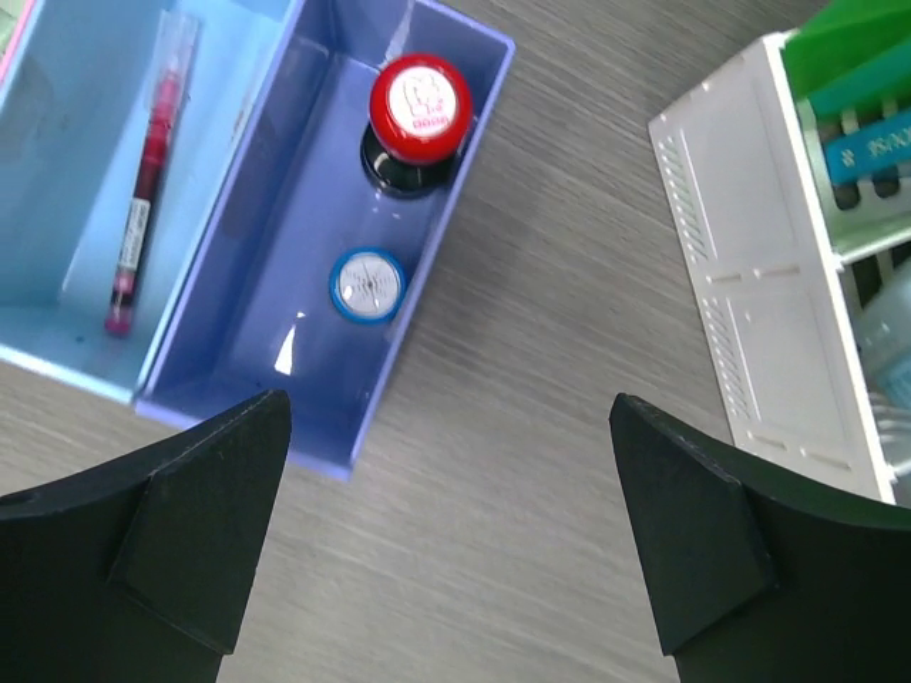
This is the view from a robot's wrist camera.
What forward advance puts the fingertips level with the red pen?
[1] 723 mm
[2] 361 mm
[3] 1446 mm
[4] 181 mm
4
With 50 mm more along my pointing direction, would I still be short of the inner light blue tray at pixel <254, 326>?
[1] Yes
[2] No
1
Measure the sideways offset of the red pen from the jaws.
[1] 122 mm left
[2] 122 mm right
1
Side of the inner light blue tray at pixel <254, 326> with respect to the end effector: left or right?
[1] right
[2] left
2
